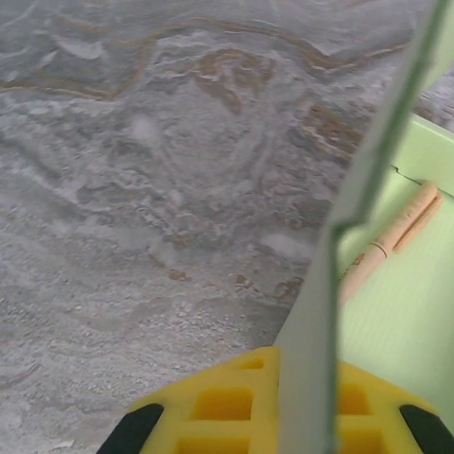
<question>how far r the fingers from the stick at 389,241
I need it in meters. No need to be exact. Just the number.</question>
<answer>0.13</answer>
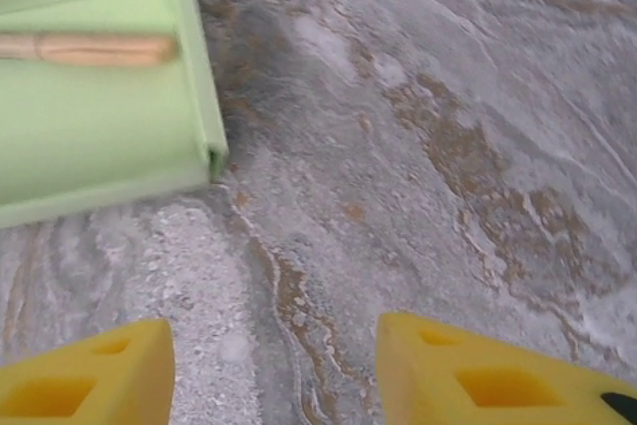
<question>how far r the fingers from the thin tan wooden stick at 27,47
I need it in meters. No need to be exact. Just the number.</question>
<answer>0.19</answer>
